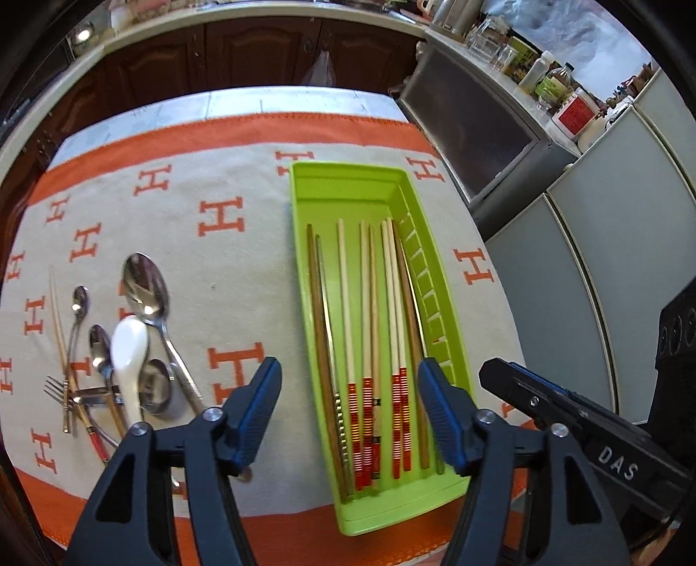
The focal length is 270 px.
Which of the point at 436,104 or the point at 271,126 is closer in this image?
the point at 271,126

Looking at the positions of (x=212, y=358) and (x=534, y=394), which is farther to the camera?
(x=212, y=358)

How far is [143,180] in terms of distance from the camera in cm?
22.8

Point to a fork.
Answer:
(59, 396)

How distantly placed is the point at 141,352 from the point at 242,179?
0.20m

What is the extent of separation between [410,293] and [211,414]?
0.670 ft

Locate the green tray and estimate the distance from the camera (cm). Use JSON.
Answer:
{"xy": [348, 183], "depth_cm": 25.4}

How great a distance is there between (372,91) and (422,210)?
93.4 cm

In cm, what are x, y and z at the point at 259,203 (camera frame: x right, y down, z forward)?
(-8.8, -9.4, 25.0)

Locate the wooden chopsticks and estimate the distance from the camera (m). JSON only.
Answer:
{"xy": [370, 305], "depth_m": 0.232}

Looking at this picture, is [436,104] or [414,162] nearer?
[414,162]

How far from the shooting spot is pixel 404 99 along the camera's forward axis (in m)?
0.81

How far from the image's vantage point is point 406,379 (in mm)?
214

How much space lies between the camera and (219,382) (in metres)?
0.18

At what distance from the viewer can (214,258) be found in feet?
0.72

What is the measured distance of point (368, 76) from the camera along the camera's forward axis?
750 mm

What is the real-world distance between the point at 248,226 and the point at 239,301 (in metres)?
0.08

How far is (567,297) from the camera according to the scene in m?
0.44

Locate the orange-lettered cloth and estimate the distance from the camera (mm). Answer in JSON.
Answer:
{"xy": [218, 261], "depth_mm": 219}

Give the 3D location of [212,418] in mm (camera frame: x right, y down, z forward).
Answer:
(-43, 40, 72)

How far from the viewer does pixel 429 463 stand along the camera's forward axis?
0.19 meters

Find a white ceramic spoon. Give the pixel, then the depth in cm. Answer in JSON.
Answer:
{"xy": [128, 353], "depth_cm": 15.7}
